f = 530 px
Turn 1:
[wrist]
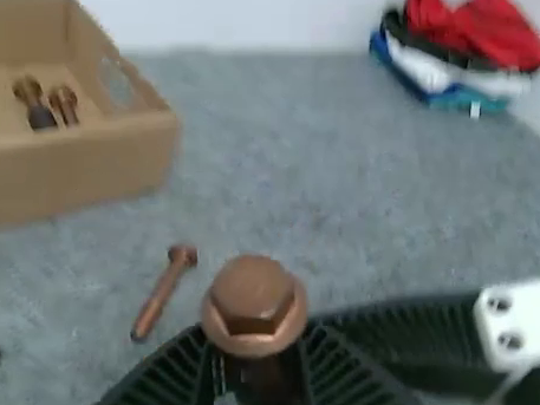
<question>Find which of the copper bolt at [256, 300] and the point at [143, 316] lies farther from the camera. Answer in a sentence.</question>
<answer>Comparing the copper bolt at [256, 300] with the point at [143, 316], the object at greater depth is the point at [143, 316].</answer>
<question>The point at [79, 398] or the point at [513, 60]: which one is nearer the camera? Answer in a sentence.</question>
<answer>Comparing how far the point at [79, 398] and the point at [513, 60] are from the camera, the nearer is the point at [79, 398].</answer>
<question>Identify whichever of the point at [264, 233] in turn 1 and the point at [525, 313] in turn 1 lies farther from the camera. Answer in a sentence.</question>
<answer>In terms of distance to the camera, between the point at [264, 233] in turn 1 and the point at [525, 313] in turn 1 the larger belongs to the point at [264, 233] in turn 1.</answer>
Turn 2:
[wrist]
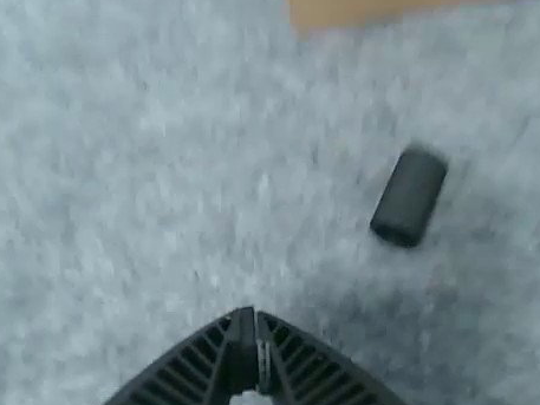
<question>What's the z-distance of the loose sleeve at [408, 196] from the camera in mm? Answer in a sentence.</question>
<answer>The distance from the camera to the loose sleeve at [408, 196] is 181 mm.</answer>
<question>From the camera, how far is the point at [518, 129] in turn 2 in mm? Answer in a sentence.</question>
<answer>The depth at the point at [518, 129] in turn 2 is 208 mm.</answer>
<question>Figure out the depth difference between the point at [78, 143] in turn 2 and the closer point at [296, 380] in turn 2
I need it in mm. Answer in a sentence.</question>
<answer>The point at [78, 143] in turn 2 is more remote from the camera than the point at [296, 380] in turn 2 by 125 mm.</answer>
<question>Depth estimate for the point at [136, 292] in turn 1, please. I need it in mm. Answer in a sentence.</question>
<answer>As far as I can tell, the point at [136, 292] in turn 1 is 329 mm from the camera.</answer>
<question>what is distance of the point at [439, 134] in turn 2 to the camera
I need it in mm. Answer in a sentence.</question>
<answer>The point at [439, 134] in turn 2 lies at roughly 211 mm from the camera.</answer>
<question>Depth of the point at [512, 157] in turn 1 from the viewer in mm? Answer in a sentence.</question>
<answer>Along the camera's viewing axis, the point at [512, 157] in turn 1 is 622 mm out.</answer>
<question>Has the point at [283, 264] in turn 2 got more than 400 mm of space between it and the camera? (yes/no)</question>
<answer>No.</answer>
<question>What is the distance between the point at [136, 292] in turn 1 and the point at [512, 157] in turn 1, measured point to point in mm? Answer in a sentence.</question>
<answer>The point at [136, 292] in turn 1 and the point at [512, 157] in turn 1 sit about 481 mm from each other.</answer>
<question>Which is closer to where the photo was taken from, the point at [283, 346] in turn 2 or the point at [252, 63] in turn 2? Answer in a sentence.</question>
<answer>Of the point at [283, 346] in turn 2 and the point at [252, 63] in turn 2, the lower depth value goes to the point at [283, 346] in turn 2.</answer>
